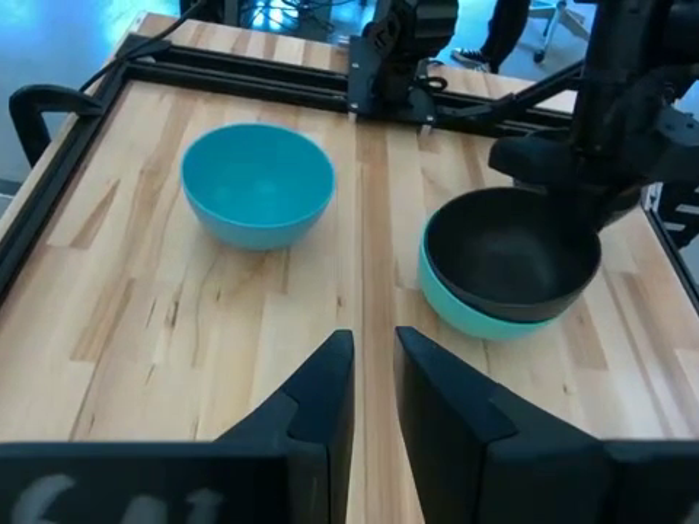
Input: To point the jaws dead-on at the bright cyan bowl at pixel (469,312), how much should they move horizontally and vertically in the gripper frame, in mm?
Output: It's 113 millimeters right and 123 millimeters down.
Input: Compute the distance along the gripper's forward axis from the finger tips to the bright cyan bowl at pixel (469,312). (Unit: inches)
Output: Roughly 11.0 inches.
